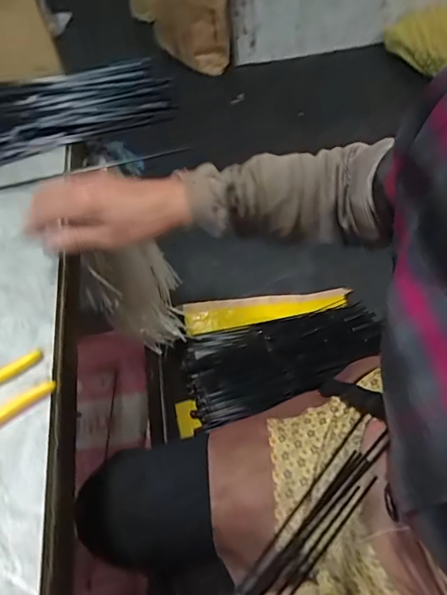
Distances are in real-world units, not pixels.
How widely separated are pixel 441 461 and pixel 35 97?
66.2cm

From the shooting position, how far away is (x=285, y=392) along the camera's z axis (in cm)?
110.9

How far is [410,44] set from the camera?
84.40 inches

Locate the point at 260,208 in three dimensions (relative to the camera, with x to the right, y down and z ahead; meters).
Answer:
(0.037, -0.088, 0.433)

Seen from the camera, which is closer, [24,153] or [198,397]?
[24,153]

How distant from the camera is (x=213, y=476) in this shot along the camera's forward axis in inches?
18.61

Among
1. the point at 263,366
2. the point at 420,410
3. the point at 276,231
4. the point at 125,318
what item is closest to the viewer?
the point at 420,410

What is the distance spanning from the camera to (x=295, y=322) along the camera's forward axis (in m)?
1.292

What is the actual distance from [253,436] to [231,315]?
833mm

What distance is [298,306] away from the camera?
4.442 feet

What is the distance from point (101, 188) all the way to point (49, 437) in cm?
22.1

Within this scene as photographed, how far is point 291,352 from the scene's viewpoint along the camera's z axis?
1.192 meters

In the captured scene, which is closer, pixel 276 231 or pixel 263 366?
pixel 276 231

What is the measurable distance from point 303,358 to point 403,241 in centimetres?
87.9

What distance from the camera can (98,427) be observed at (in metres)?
1.201

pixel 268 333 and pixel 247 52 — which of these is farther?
pixel 247 52

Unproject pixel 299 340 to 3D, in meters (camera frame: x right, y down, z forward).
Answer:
(0.210, 0.119, 1.223)

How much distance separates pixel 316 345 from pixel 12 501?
37.66 inches

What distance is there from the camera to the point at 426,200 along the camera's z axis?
28.5 centimetres

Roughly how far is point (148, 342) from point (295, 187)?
0.792m

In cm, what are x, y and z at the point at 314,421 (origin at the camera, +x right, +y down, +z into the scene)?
(10.5, 14.4, 51.2)

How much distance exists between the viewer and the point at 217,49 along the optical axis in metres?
2.140

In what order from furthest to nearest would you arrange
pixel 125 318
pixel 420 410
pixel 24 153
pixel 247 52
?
pixel 247 52, pixel 125 318, pixel 24 153, pixel 420 410
